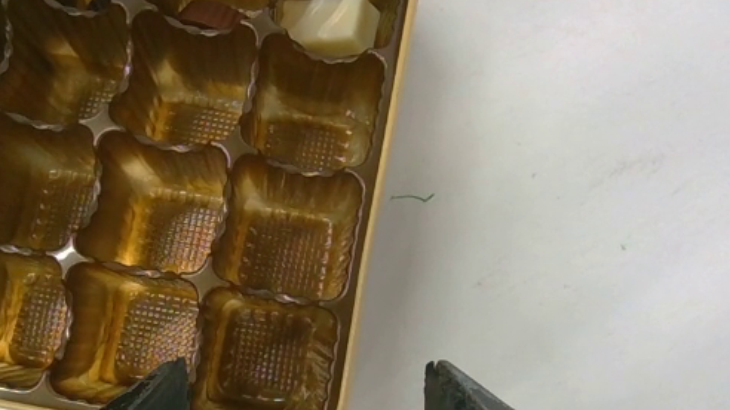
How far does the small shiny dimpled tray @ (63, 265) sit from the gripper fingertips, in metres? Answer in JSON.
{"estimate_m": 0.090}
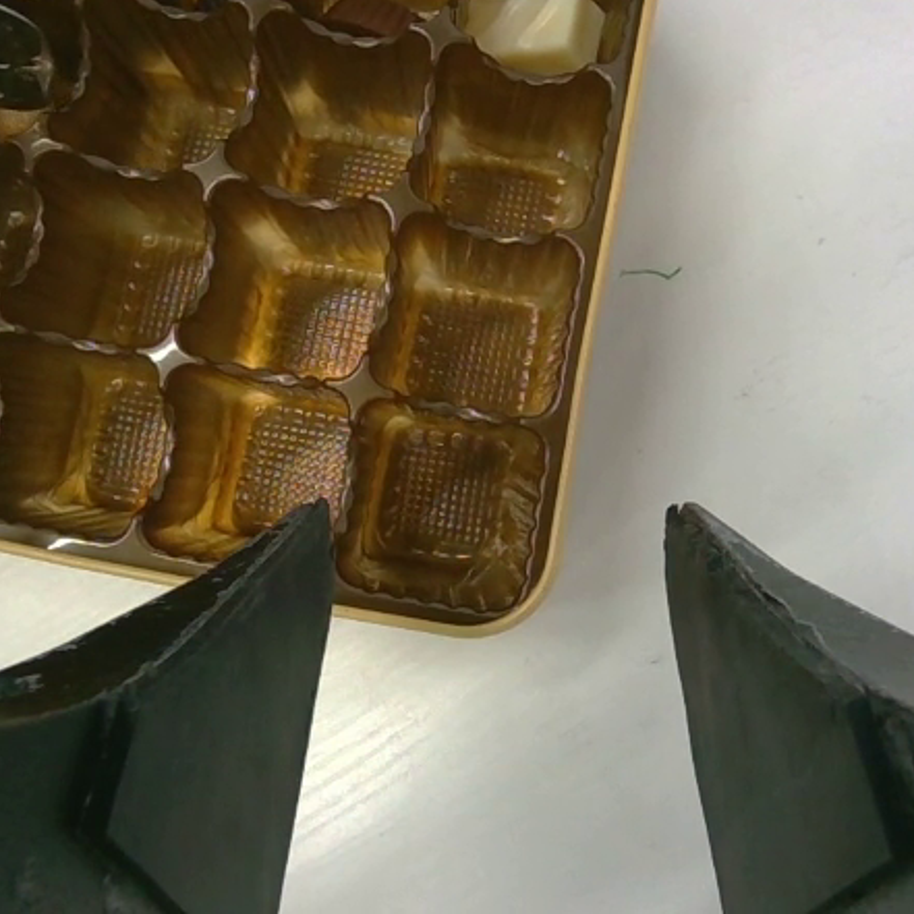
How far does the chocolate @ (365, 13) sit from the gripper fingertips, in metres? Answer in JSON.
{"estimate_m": 0.150}
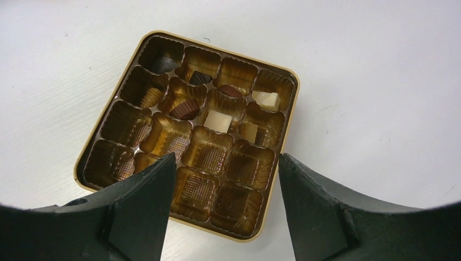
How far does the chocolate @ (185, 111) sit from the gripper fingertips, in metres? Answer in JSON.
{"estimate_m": 0.124}
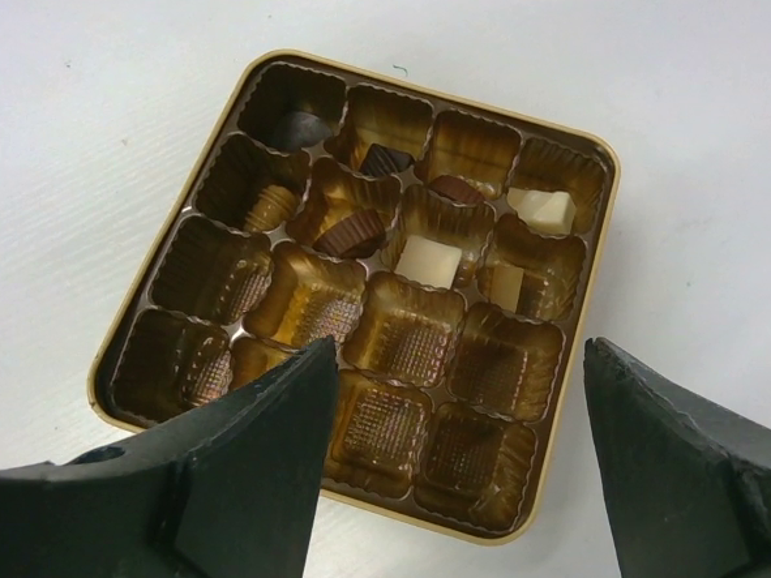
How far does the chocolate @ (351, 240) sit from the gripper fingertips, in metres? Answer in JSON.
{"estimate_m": 0.129}
